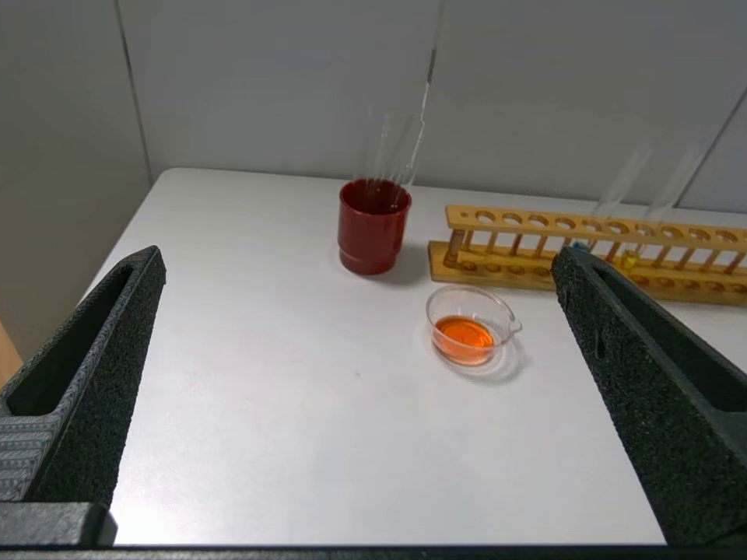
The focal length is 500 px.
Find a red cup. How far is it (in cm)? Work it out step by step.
Pixel: (375, 201)
Edges: (372, 274), (376, 178)
Apparent span = √((376 - 372)² + (274 - 178)²) = 96 px
True span ≈ 11.2 cm
Depth = focal length · true span / apparent span = 500 · 11.2 / 96 = 58.3 cm
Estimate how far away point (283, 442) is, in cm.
43.0
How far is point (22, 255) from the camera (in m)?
0.959
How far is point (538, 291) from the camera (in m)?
0.586
